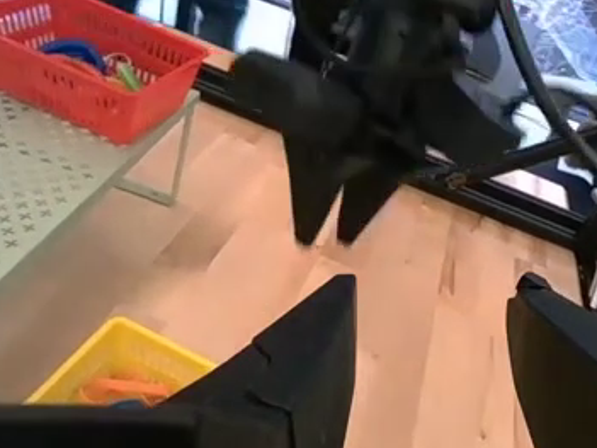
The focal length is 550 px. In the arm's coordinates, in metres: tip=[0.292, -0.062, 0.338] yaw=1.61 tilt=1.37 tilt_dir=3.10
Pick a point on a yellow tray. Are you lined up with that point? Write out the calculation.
Yellow tray: pixel (123, 350)
Going straight down, the gripper lands: below the image
Error right in the image ≈ -0.099 m
Error up in the image ≈ 0.205 m
Image right, in the arm's axes = (cos(yaw), sin(yaw)) = (cos(1.61), sin(1.61)) = (-0.039, 0.999)
Image up, in the arm's axes = (-sin(yaw), cos(yaw)) = (-0.999, -0.039)
Move = error right · image right + error up · image up = -0.099 · (-0.039, 0.999) + 0.205 · (-0.999, -0.039) = (-0.201, -0.107) m
Goal = tip + move = (0.292, -0.062) + (-0.201, -0.107) = (0.091, -0.169) m
Distance to move = √((-0.201)² + (-0.107)²) = 0.228 m
Lined up (within 0.02 m)? 0.228 ≥ 0.02, so no
